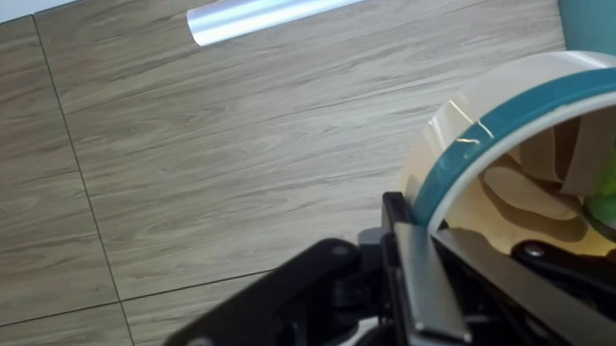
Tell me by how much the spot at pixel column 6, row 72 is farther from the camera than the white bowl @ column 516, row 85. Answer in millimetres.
Something like 1430 mm.
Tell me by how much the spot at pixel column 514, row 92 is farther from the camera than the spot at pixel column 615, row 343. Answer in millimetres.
Something like 57 mm.
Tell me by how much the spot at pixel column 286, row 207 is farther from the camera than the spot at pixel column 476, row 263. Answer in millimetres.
Something like 1378 mm.
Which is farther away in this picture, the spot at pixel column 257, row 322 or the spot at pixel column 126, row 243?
The spot at pixel column 126, row 243, it's more distant.
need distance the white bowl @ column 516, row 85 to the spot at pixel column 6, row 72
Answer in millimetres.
1850 mm or so.
